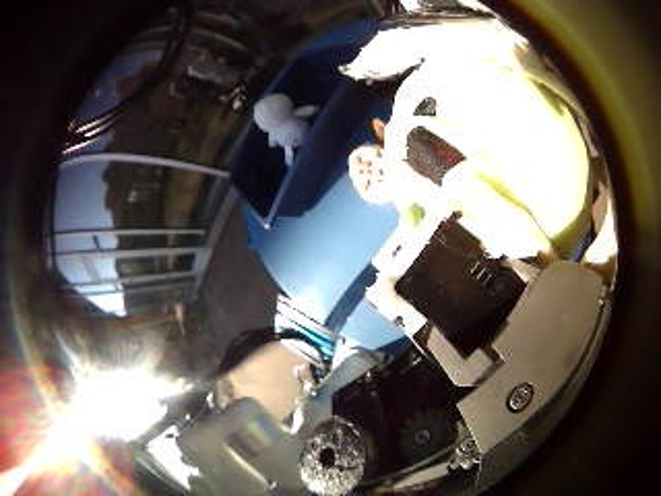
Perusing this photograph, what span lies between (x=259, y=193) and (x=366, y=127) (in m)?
0.275

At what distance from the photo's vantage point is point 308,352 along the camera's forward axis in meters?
0.409

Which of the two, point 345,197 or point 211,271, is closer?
point 345,197

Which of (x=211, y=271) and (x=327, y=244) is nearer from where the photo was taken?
(x=327, y=244)

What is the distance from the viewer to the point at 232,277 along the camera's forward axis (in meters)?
2.084

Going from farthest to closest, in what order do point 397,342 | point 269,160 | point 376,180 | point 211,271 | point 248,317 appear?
point 211,271 > point 248,317 > point 269,160 > point 397,342 > point 376,180

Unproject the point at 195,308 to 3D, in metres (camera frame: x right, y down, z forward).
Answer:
(-3.877, 1.868, 3.415)

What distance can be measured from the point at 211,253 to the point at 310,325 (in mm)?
2970

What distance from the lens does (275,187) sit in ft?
1.247

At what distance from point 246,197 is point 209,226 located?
2368mm

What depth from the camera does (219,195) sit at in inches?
69.79

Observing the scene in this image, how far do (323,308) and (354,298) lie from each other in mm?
81

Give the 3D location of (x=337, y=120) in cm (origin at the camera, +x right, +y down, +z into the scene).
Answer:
(1.3, -20.3, 21.8)

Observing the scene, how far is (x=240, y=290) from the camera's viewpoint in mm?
1968

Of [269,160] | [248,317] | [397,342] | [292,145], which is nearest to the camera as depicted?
[397,342]

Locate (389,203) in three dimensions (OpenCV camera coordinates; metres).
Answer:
(0.099, -0.068, 0.249)

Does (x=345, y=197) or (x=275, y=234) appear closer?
(x=345, y=197)

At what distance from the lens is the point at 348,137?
10.57 inches

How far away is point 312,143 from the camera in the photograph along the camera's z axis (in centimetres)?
20.9

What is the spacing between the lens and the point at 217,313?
261.0 cm

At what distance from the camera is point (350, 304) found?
0.967 feet

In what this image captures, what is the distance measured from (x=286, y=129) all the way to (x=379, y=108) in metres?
0.194

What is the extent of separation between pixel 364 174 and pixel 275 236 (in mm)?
283
